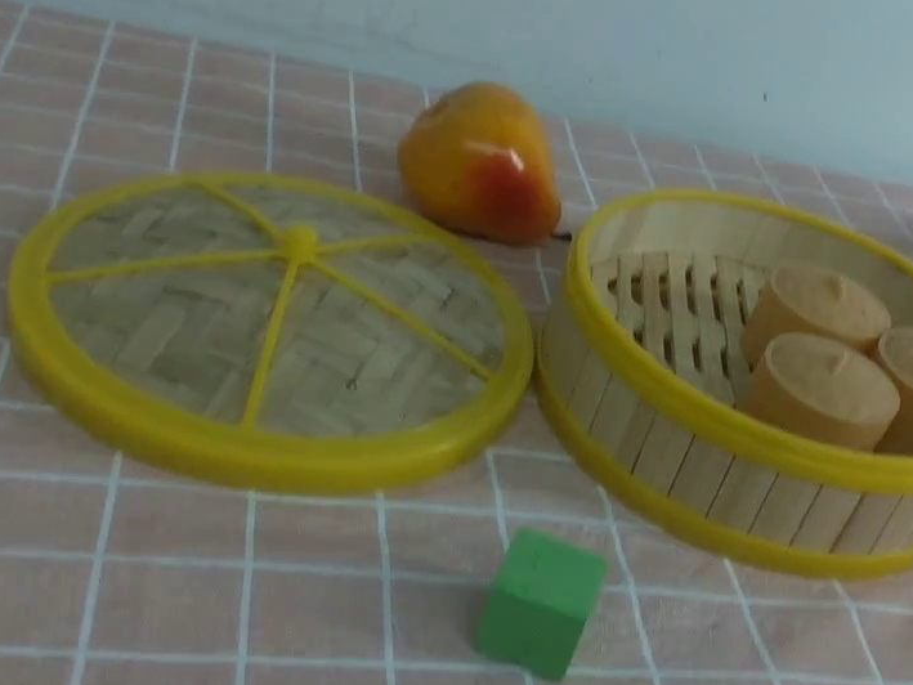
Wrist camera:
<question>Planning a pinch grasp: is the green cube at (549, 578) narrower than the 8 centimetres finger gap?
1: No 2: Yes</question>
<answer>2</answer>
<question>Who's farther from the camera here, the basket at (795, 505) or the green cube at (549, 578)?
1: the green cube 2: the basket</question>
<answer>2</answer>
